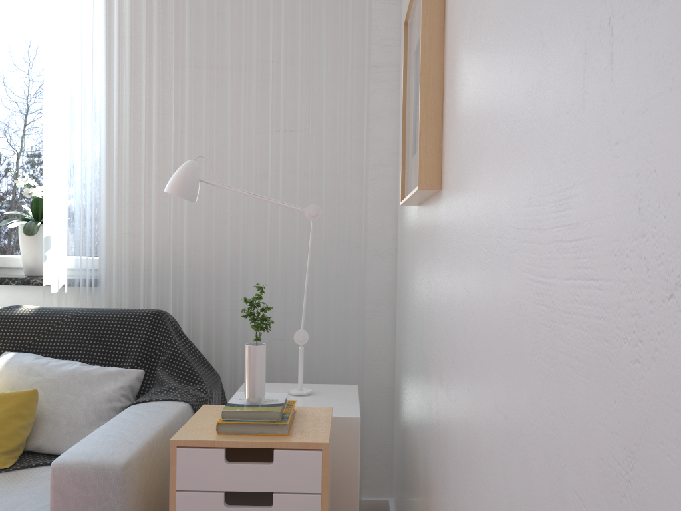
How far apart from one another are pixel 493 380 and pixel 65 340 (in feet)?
5.53

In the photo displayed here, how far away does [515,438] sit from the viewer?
2.25 ft

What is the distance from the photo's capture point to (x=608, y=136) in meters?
0.45

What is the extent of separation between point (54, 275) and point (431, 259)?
5.33 ft

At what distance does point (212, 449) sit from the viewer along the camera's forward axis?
129cm

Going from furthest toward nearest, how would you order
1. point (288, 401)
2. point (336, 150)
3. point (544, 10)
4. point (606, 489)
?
1. point (336, 150)
2. point (288, 401)
3. point (544, 10)
4. point (606, 489)

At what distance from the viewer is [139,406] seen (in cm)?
170

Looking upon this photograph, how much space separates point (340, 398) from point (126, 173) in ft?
4.04

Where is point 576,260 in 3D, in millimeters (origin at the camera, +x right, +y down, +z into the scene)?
(204, -5, 510)

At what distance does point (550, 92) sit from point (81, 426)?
5.25 feet

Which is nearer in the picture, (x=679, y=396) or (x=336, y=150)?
(x=679, y=396)

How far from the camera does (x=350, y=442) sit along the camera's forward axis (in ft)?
5.43

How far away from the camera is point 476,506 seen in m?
0.88

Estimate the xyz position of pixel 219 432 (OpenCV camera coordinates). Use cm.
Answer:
(-28, 38, 134)

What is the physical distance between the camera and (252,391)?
55.1 inches

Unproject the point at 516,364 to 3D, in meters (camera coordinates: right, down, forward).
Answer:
(0.20, 0.12, 0.68)

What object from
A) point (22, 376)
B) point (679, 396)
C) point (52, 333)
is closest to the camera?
point (679, 396)

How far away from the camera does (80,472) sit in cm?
126

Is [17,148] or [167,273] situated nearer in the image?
[167,273]

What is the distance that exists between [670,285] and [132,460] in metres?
1.24

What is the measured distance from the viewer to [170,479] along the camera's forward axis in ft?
4.24

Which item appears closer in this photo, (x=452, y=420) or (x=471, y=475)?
(x=471, y=475)

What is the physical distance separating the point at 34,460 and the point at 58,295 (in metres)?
0.84
